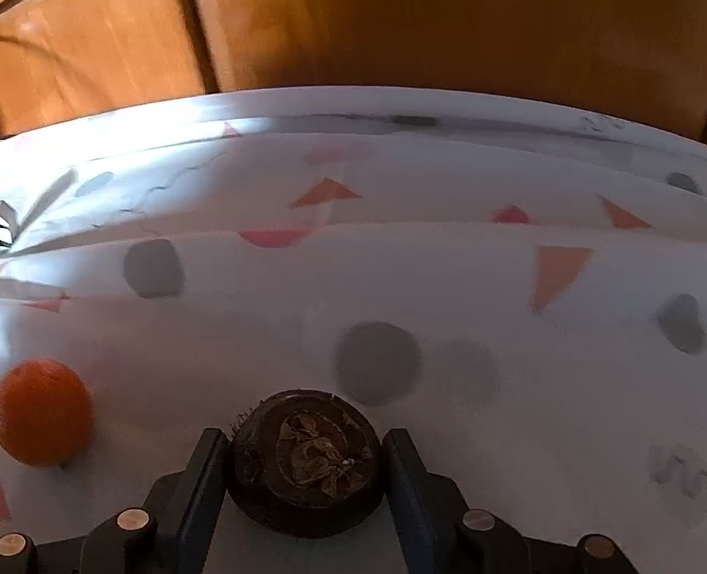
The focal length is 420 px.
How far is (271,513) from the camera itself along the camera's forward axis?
94 millimetres

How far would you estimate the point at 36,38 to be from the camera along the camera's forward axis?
0.746ft

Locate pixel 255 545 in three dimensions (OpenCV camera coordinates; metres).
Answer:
(-0.026, 0.073, 0.102)

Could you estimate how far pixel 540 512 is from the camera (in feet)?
0.346

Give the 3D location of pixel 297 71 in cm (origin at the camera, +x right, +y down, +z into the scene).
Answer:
(-3.4, -14.7, 26.1)

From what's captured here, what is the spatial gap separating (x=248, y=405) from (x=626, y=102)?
0.305 meters

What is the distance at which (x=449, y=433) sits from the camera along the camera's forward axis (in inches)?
4.89

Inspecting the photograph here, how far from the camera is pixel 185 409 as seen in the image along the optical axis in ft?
0.430

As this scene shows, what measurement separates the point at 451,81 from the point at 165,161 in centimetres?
19.2

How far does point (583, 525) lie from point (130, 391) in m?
0.160

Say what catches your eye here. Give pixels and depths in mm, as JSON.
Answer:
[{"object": "dark brown round fruit", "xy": [305, 475], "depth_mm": 97}]

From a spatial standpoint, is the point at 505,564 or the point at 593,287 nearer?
the point at 505,564

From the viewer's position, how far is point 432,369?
0.139 m

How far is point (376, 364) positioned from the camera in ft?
0.461

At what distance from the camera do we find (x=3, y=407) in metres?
0.098

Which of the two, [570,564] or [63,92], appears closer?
[570,564]

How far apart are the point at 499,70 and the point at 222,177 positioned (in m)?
0.189

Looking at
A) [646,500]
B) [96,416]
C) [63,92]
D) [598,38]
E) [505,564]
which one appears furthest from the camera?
[63,92]
